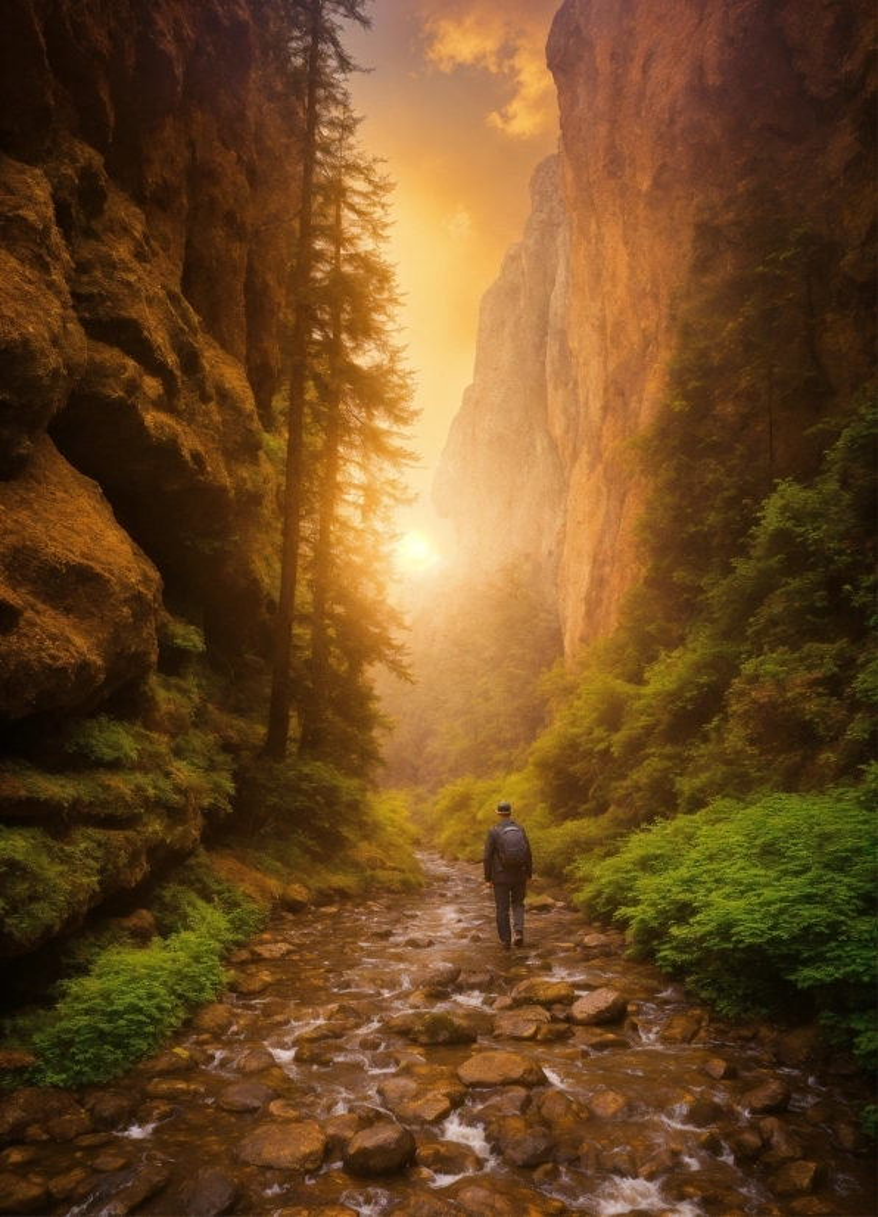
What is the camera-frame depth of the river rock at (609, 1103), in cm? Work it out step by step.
Edges: (588, 1105), (630, 1105)
Actual span parallel to the image plane ≈ 32.6 cm
Apparent span = 630 - 588 = 42 px
Focal length ≈ 630 px
Distance from the camera = focal length * actual span / apparent span = 630 * 32.6 / 42 = 489.0 cm
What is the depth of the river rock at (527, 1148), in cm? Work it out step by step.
Edges: (504, 1160), (553, 1139)
Actual span parallel to the image plane ≈ 37.2 cm
Apparent span = sqrt((553 - 504)^2 + (1160 - 1139)^2) = 53 px
Distance from the camera = focal length * actual span / apparent span = 630 * 37.2 / 53 = 442.2 cm
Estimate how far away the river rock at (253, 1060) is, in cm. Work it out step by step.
Edges: (235, 1067), (272, 1054)
Actual span parallel to the image plane ≈ 35.6 cm
Apparent span = sqrt((272 - 235)^2 + (1067 - 1054)^2) = 39 px
Distance from the camera = focal length * actual span / apparent span = 630 * 35.6 / 39 = 575.1 cm
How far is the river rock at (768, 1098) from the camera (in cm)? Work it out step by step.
Edges: (739, 1101), (790, 1091)
Actual span parallel to the image plane ≈ 38.7 cm
Apparent span = sqrt((790 - 739)^2 + (1101 - 1091)^2) = 52 px
Distance from the camera = focal length * actual span / apparent span = 630 * 38.7 / 52 = 468.9 cm
